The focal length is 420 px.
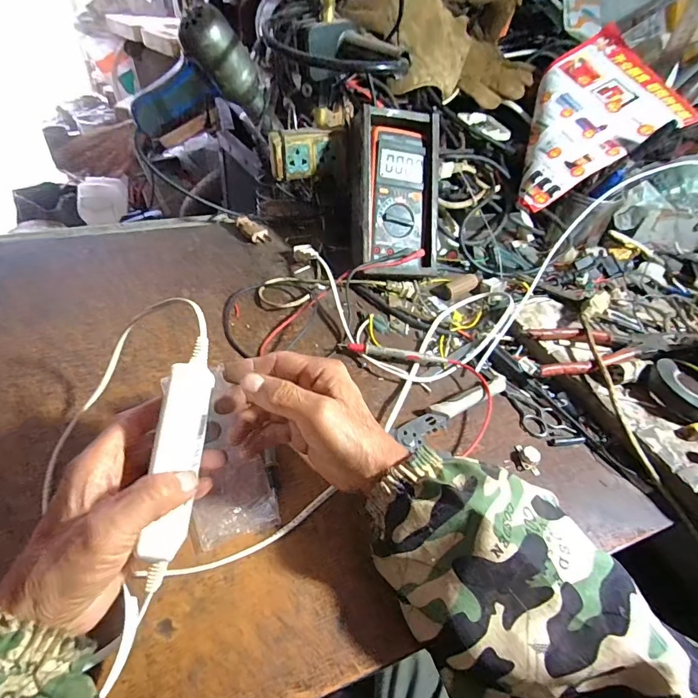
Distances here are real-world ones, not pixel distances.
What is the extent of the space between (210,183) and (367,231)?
132.1 centimetres

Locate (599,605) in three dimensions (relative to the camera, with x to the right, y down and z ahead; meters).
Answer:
(0.161, 0.166, 0.265)

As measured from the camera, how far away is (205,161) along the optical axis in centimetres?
176.2

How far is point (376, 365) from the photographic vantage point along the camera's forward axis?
475 mm

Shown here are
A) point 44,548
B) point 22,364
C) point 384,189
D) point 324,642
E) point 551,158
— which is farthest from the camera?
point 551,158

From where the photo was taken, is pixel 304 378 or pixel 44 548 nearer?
pixel 44 548

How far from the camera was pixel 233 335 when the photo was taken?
0.484 m

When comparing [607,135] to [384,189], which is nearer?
[384,189]

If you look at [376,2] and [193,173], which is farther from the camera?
[193,173]

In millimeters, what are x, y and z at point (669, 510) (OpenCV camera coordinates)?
(304, 154, 397)

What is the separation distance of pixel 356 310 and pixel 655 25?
816 millimetres

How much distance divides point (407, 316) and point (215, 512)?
330mm

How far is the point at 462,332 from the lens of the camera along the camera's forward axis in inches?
20.97

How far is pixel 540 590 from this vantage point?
0.263m

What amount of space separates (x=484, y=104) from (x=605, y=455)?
58.1cm

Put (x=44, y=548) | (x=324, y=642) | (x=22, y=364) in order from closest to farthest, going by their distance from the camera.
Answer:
(x=44, y=548), (x=324, y=642), (x=22, y=364)

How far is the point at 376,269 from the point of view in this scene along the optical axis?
1.795ft

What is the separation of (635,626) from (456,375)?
0.279 meters

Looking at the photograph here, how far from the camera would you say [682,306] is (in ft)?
1.980

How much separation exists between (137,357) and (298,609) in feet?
0.977

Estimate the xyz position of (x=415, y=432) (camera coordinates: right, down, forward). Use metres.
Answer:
(0.066, 0.084, 0.416)

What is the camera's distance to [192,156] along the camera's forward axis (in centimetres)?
174.5

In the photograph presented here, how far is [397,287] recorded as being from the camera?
569mm
